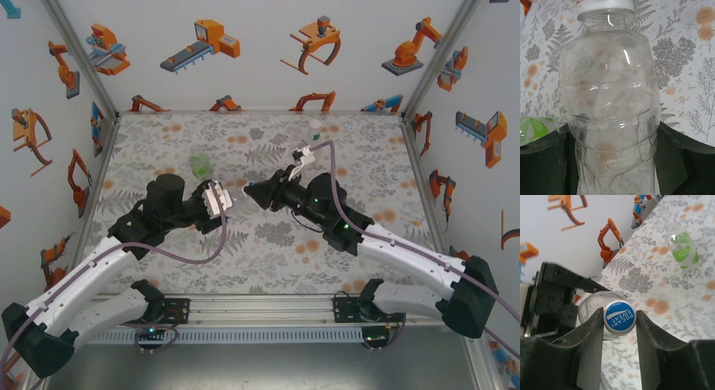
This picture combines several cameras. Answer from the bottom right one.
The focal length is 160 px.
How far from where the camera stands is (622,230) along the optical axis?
0.780m

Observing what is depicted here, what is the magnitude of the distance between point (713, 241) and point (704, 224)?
0.086 metres

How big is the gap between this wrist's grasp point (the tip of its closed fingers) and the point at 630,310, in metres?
0.018

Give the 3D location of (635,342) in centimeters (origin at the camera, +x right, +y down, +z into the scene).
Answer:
(0.8, 2.3, 7.3)

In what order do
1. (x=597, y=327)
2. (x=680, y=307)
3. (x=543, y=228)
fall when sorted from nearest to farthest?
(x=597, y=327), (x=680, y=307), (x=543, y=228)

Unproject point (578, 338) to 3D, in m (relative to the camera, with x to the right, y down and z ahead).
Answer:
(-0.019, 0.022, 0.077)

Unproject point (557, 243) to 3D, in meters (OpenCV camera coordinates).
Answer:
(-0.239, -0.197, 0.648)

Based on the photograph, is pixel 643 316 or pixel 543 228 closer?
pixel 643 316

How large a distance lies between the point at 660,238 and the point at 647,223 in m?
0.144

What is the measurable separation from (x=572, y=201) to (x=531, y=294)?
1.829ft

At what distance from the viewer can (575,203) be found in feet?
2.035

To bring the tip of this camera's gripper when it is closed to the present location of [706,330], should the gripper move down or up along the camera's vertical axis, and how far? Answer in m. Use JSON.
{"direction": "down", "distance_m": 0.067}

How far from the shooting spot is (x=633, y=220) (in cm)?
78.6

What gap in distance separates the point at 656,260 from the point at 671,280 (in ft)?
0.377

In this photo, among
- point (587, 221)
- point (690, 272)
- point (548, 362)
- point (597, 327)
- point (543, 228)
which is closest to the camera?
point (548, 362)

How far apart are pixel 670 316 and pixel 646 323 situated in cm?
34.1

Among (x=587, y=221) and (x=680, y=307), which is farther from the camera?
(x=587, y=221)

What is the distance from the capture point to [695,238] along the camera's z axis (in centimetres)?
50.0

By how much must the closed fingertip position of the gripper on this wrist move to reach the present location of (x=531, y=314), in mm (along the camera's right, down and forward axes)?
(-104, 8, 40)

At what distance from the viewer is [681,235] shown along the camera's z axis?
373mm

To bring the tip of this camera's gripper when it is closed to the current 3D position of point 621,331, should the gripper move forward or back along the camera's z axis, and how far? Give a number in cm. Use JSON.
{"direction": "back", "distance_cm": 4.9}

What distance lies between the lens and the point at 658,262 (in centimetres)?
54.7

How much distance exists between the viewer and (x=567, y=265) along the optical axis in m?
0.705

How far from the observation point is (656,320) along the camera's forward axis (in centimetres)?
44.2

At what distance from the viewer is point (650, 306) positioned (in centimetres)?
47.7

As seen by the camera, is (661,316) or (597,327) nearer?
(597,327)

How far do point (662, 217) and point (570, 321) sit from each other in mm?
608
